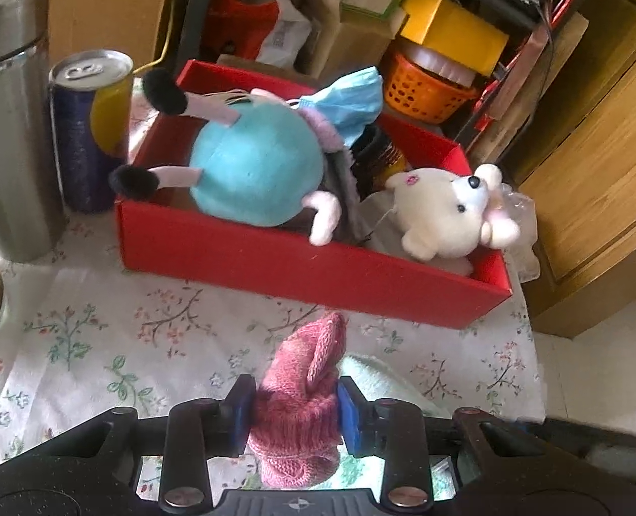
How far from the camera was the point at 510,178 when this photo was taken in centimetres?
88.0

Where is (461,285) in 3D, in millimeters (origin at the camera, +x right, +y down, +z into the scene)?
(102, 18, 254)

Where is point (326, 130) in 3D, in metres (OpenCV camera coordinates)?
(0.005, -0.077, 0.219)

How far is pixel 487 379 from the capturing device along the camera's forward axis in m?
0.300

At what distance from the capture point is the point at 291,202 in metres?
0.194

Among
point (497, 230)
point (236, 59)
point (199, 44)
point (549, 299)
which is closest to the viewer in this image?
point (497, 230)

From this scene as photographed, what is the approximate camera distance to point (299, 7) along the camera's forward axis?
24.59 inches

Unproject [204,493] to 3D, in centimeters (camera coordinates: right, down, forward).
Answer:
(-2.0, 4.2, 5.6)

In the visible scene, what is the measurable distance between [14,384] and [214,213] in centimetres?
16.2

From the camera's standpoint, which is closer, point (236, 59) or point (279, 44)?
point (236, 59)

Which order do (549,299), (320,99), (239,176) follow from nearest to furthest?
1. (239,176)
2. (320,99)
3. (549,299)

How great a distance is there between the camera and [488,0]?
18.45 inches

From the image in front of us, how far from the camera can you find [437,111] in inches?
30.84

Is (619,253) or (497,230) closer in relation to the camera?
(497,230)

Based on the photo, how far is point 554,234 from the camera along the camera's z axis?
722 mm

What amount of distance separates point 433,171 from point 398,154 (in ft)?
0.226

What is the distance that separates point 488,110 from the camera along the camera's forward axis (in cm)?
62.2

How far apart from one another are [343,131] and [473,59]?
50.3 centimetres

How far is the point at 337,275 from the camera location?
24.4 cm

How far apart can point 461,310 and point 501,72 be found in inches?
23.04

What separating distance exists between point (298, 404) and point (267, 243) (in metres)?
0.112

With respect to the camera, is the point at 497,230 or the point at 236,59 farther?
the point at 236,59

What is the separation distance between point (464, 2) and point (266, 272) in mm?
674
